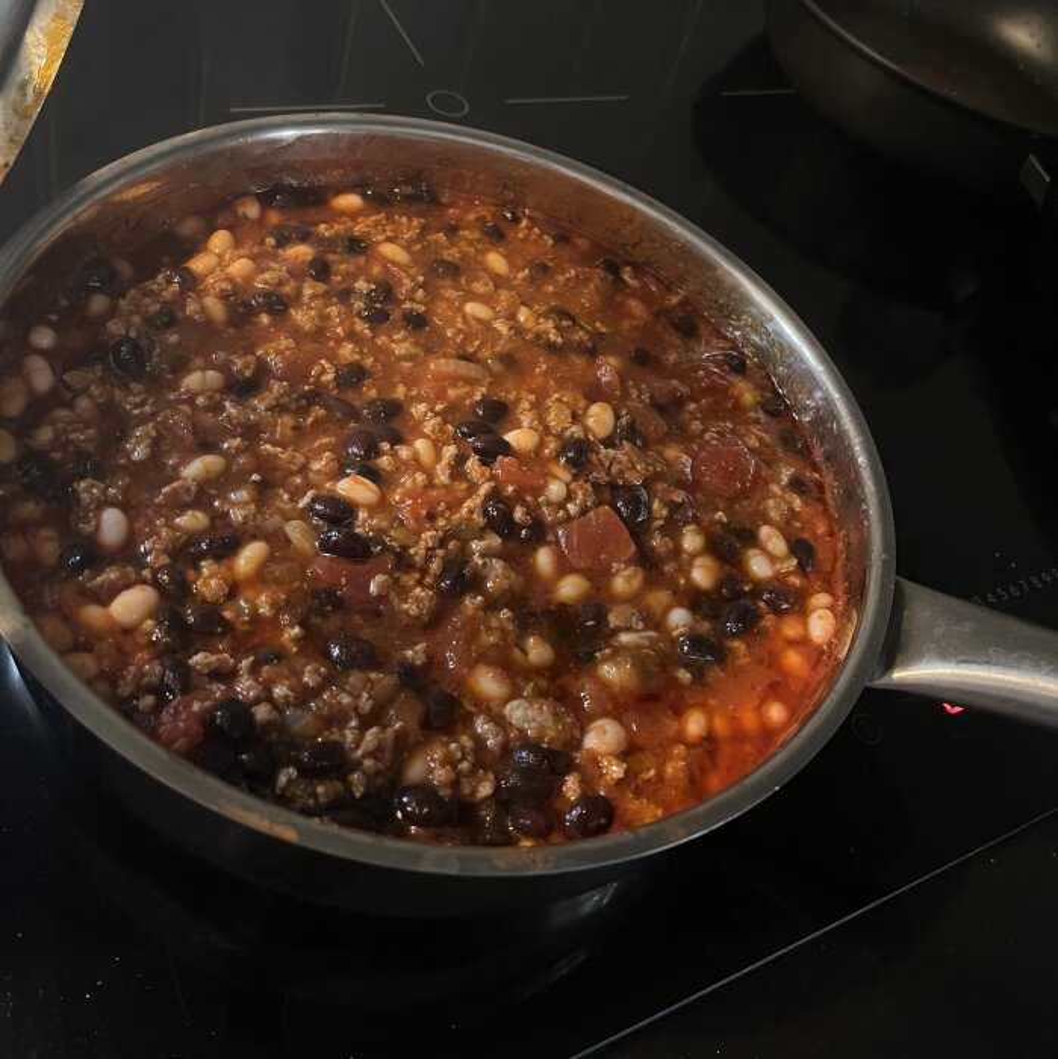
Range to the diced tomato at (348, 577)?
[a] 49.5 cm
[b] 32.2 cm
[a] 49.5 cm
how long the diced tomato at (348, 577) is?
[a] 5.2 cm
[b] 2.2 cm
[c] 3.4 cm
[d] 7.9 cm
[b] 2.2 cm
